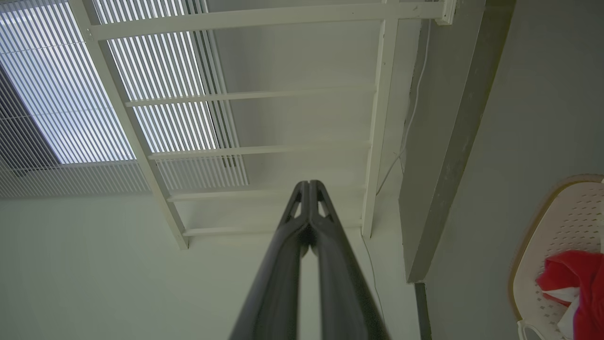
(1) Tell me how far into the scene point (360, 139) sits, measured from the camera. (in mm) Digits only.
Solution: 1027
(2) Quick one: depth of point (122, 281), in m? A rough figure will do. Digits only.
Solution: 1.06
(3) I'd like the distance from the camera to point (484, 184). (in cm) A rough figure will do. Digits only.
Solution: 62
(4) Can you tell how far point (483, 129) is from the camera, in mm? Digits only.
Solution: 609
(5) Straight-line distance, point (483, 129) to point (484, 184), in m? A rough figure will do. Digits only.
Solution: 0.15
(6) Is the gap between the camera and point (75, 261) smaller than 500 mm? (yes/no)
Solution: no
